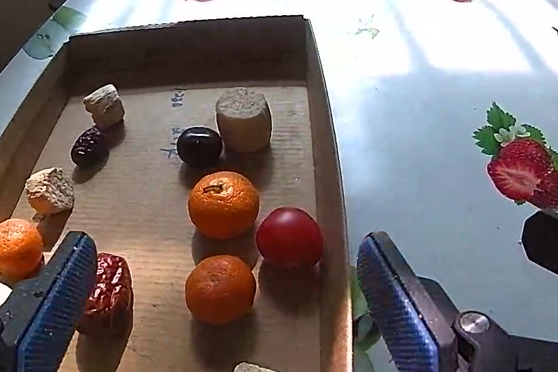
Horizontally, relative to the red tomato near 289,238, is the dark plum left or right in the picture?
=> Left.
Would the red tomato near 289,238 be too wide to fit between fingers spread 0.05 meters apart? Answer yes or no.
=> No.
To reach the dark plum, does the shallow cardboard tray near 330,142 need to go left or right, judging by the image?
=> Left.
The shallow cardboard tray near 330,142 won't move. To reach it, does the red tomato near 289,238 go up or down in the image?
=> Up.
